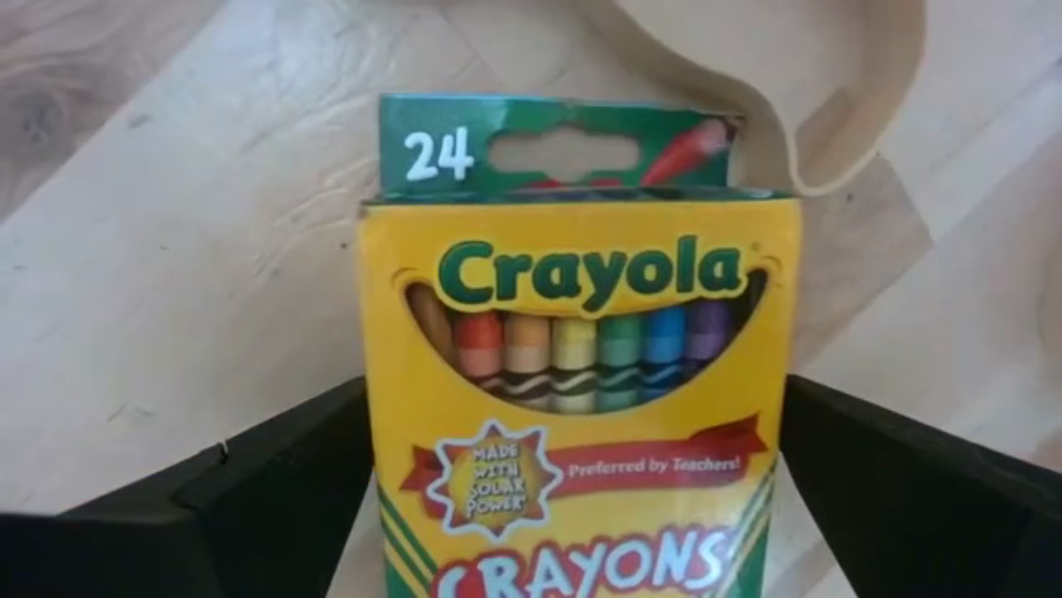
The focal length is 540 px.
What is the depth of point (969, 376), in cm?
13.6
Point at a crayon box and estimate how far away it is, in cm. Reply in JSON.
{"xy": [576, 304], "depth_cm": 7.9}
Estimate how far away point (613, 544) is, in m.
0.086
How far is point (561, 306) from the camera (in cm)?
7.9
